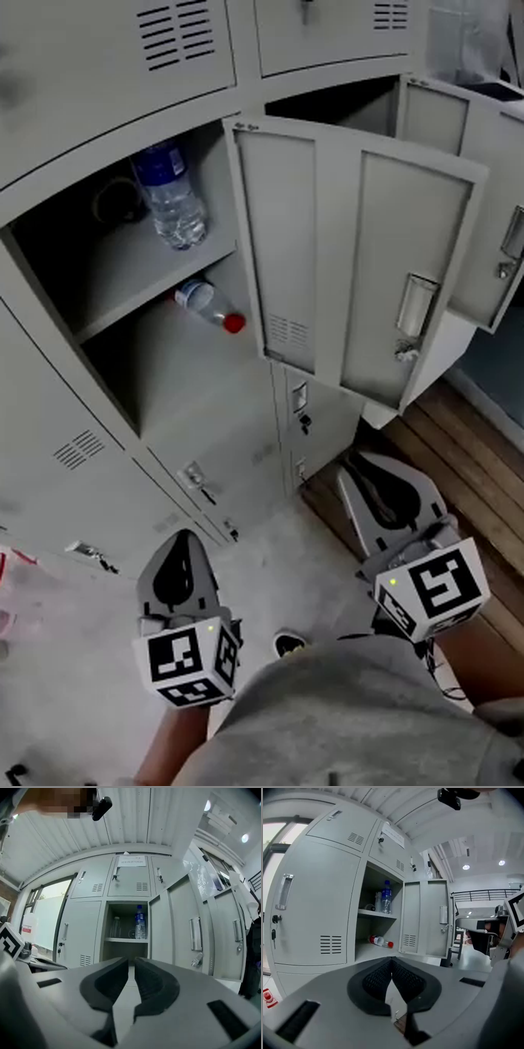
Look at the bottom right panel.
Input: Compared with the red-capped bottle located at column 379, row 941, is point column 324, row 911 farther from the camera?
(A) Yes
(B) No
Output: B
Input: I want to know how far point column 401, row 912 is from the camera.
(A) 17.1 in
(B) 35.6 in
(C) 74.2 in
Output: A
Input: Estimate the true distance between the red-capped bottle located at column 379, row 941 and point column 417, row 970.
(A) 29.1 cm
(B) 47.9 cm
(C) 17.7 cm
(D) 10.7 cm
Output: B
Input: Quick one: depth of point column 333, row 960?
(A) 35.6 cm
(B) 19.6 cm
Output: B
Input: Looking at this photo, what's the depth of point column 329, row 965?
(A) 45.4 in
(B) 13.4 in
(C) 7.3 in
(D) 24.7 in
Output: C
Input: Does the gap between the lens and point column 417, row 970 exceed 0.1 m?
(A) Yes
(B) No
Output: B
